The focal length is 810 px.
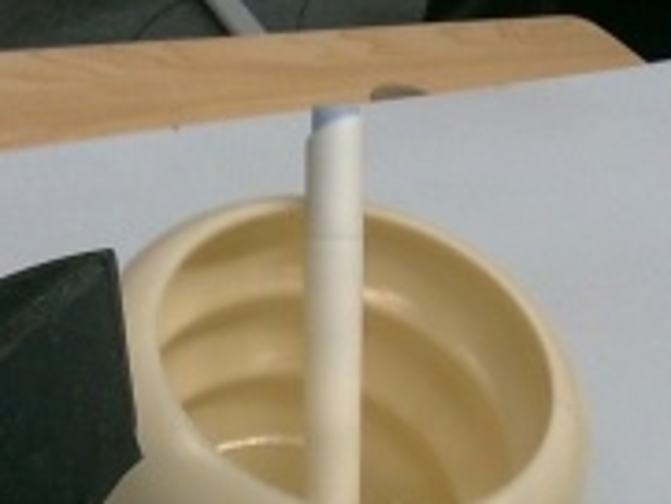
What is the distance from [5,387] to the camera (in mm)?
71

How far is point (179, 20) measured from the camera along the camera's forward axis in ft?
5.45

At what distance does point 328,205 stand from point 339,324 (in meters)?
0.03

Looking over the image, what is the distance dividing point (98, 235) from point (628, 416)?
205 millimetres

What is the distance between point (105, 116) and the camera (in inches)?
15.14

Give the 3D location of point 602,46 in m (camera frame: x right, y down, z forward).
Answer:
(0.204, -0.157, 0.592)

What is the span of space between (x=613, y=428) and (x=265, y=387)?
13.7cm

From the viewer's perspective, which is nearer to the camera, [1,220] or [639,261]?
[1,220]

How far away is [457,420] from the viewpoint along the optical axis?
0.677 ft

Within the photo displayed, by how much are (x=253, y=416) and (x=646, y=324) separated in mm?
187

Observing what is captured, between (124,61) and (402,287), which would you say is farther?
(124,61)

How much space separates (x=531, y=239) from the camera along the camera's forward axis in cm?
36.0

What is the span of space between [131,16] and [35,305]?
1.65 m

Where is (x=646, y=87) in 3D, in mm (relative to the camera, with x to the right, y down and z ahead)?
(208, -110, 514)

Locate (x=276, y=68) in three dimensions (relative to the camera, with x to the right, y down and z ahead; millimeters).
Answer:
(-31, -101, 452)

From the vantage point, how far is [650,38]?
1168mm

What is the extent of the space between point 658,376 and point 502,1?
4.263 ft

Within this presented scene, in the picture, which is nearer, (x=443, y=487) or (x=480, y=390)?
(x=480, y=390)

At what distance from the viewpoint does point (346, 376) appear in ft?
0.57

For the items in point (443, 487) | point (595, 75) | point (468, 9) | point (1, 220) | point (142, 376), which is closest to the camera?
point (142, 376)

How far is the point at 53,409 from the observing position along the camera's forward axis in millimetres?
78

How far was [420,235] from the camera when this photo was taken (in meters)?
0.19

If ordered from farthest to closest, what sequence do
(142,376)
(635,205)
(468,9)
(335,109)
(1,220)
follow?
(468,9) → (635,205) → (1,220) → (335,109) → (142,376)
